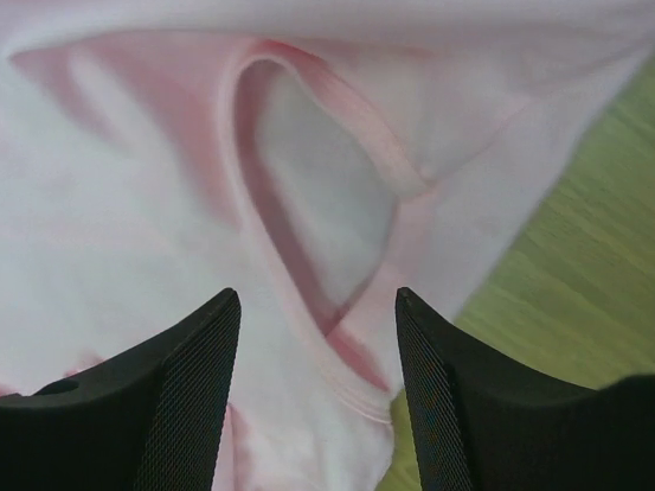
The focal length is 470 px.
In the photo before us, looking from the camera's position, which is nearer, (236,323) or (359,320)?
(236,323)

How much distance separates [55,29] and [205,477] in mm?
177

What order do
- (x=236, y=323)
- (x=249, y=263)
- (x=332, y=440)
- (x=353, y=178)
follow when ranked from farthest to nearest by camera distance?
(x=332, y=440) → (x=249, y=263) → (x=353, y=178) → (x=236, y=323)

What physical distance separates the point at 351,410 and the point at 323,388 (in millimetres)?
19

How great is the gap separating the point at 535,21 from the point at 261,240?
5.30 inches

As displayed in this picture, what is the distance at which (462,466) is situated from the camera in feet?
0.242

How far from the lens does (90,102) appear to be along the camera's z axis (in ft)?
0.648

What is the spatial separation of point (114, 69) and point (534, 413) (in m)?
0.200

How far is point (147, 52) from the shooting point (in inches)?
7.23

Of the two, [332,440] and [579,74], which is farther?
[332,440]

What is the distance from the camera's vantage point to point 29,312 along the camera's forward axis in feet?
0.854

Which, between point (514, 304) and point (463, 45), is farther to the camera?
point (514, 304)

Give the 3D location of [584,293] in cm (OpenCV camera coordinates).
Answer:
(10.7, 2.0, 19.1)

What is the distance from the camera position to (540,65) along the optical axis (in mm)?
157

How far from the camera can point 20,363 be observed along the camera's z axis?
279mm

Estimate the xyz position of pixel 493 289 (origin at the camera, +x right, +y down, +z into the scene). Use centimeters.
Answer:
(7.1, 1.9, 19.9)

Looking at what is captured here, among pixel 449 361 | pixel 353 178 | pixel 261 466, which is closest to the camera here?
pixel 449 361

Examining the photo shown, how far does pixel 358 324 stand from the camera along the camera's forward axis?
0.220 meters

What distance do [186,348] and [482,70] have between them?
134 mm

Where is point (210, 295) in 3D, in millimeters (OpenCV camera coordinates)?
(-58, 25, 232)

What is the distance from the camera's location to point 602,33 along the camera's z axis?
0.147 m

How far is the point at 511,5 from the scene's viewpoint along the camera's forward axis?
14.3cm

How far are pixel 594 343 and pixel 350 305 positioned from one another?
10.8 cm
